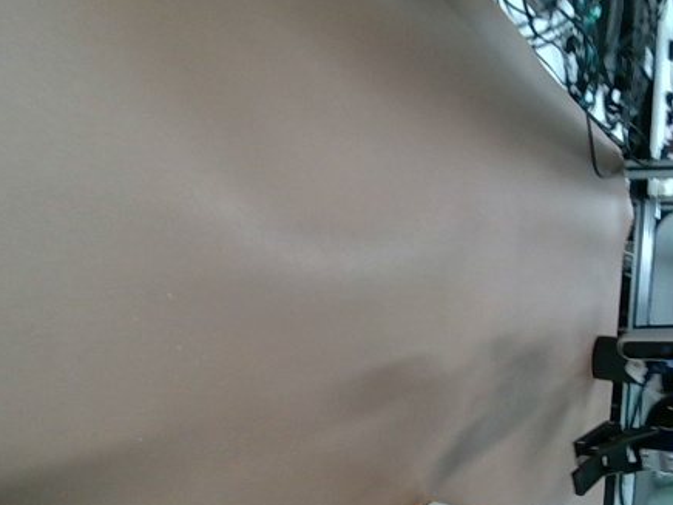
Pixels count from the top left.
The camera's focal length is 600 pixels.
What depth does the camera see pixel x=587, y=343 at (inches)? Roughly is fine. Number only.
46

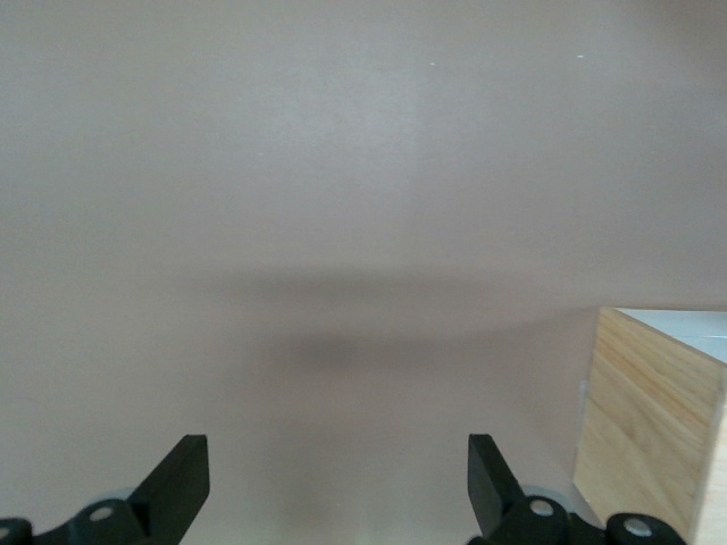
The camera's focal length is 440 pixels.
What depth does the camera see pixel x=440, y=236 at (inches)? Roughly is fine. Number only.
21

